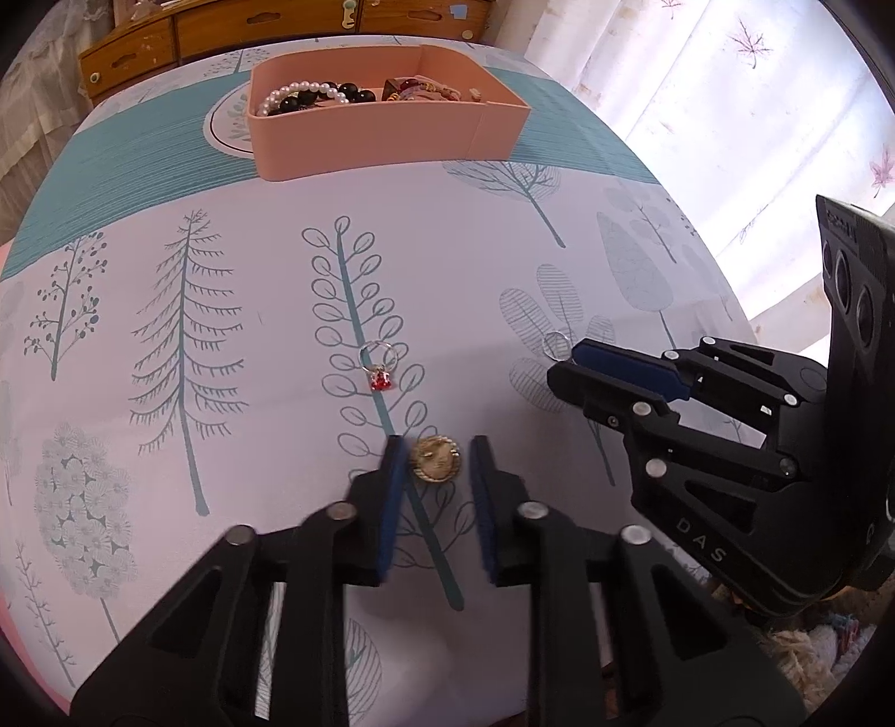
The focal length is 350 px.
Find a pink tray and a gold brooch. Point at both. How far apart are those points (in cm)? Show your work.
Pink tray: at (364, 135), depth ≈ 18.0 cm
Gold brooch: at (435, 459), depth ≈ 13.6 cm
Offset in the image plane ≈ 18.5 cm
Depth offset = 18.0 − 13.6 = 4.4 cm
Total distance = √(offset in the image plane² + depth offset²) = √(18.5² + 4.4²) = 19.0 cm
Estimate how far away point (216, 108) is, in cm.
21.3
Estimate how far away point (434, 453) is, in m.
0.137
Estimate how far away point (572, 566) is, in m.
0.057
